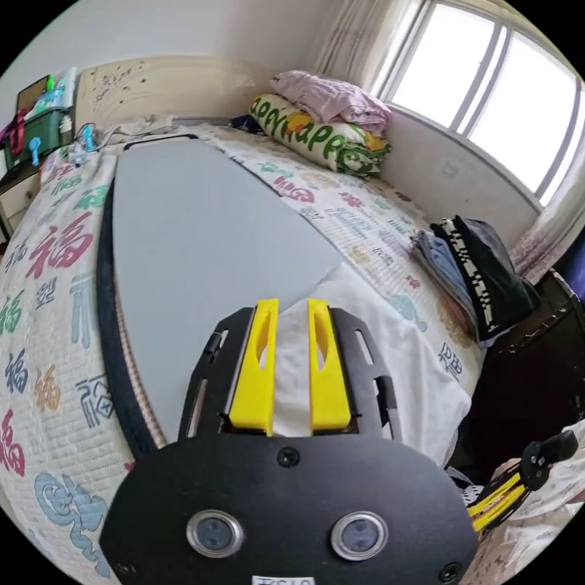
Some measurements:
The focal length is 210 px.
viewer distance to the point at (287,240) (millimetres):
661
closest between the point at (451,265) and the point at (368,130):
point at (451,265)
the point at (393,156) ↔ the point at (451,265) distance (millimetres):
1627
the point at (368,130) to the point at (157,316) dist (millimetres):
2153
the point at (157,316) range from camera (millimetres):
383
